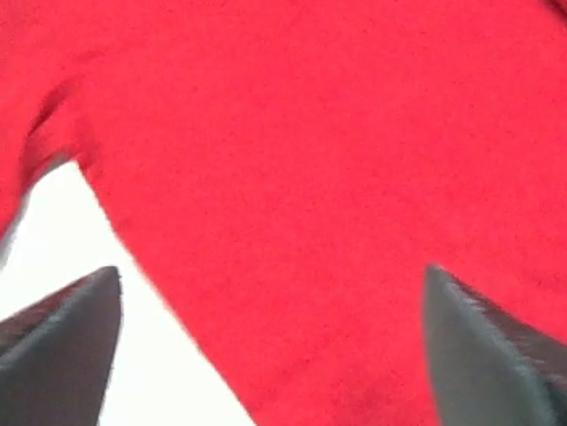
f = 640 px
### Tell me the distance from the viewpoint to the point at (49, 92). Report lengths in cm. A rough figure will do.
35 centimetres

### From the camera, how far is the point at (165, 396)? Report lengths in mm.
331 millimetres

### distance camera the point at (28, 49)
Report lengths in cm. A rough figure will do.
35 centimetres

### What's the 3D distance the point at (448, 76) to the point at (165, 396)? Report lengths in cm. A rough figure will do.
23 centimetres

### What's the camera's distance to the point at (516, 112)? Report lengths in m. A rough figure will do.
0.34 metres

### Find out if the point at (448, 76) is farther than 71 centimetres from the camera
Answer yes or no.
no

